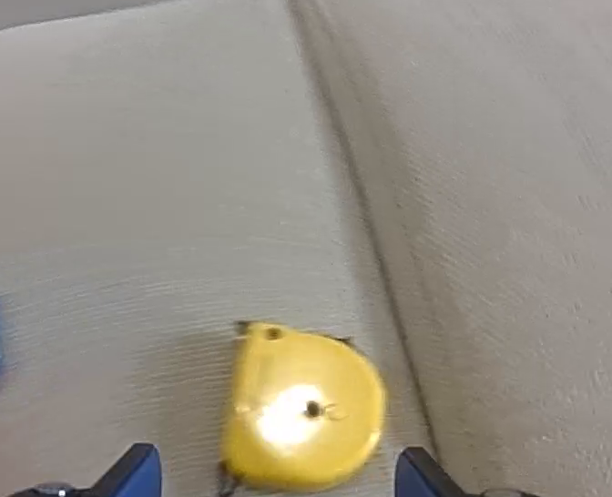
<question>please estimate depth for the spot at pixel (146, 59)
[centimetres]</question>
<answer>about 35.1 centimetres</answer>
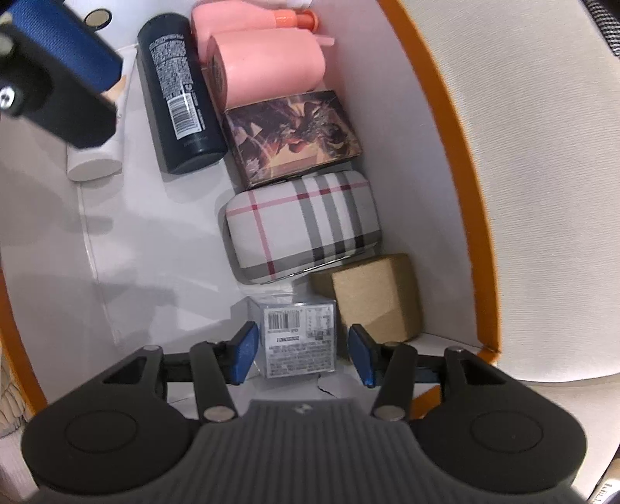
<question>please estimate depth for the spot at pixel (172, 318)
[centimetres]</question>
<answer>about 18.4 centimetres</answer>
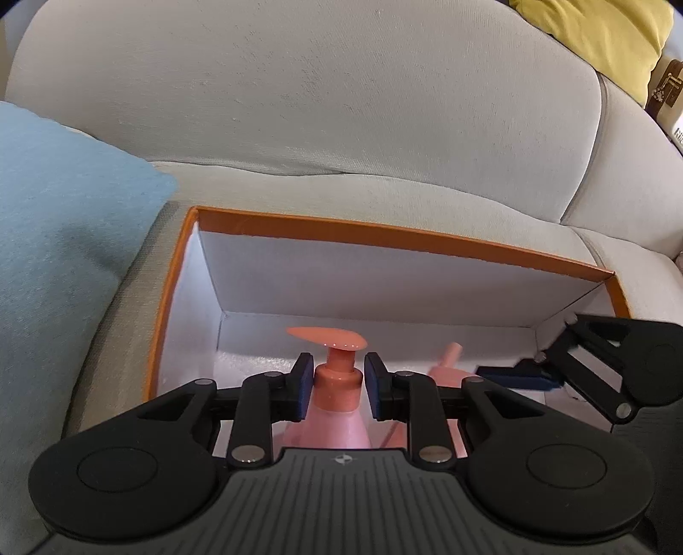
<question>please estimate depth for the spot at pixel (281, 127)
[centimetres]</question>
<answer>about 31.3 centimetres</answer>
